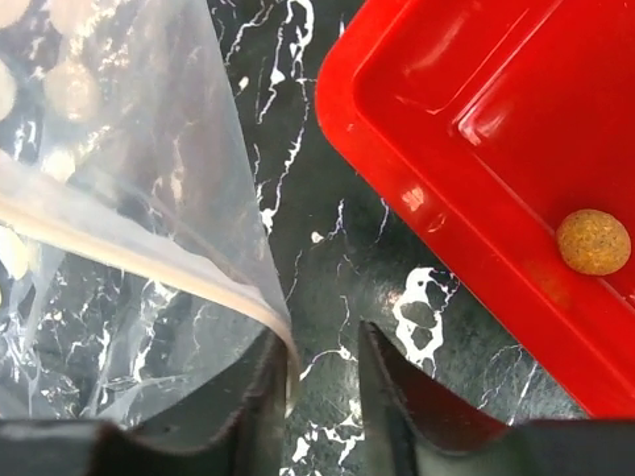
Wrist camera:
Query: What is the depth value of the spot at pixel (x=622, y=118)? Tell me briefly.
Result: Close to 7.2 inches.
Query: Which of these two is further from the camera: the spot at pixel (x=609, y=169), the spot at pixel (x=507, y=256)? Answer in a sentence.
Result: The spot at pixel (x=609, y=169), it's more distant.
Query: Under 20 inches from the camera, the spot at pixel (x=531, y=98)? Write 1 for yes and 0 for no.
Result: 1
Query: I want to know how far the spot at pixel (x=630, y=389) is from the camera. Answer in a sentence.
Result: The spot at pixel (x=630, y=389) sits about 4.8 inches away.
